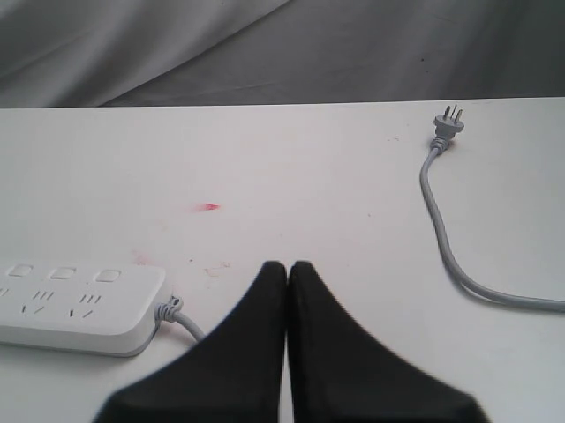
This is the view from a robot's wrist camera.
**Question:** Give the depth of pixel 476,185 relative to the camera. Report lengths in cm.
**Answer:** 45.7 cm

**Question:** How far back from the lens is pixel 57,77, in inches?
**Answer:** 52.1 in

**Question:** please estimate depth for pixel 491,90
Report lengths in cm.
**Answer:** 117.7 cm

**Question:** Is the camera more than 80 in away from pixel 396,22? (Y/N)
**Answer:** N

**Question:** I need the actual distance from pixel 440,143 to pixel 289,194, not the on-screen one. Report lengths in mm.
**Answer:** 190 mm

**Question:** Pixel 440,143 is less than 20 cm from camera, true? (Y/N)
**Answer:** N

